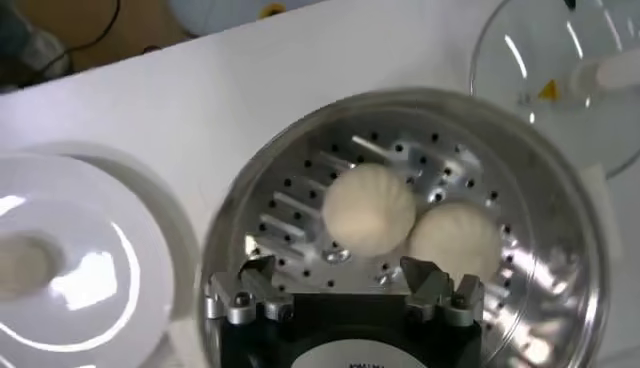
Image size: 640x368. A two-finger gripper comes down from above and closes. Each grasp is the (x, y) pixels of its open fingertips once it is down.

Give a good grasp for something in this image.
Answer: [[330, 247], [403, 168]]

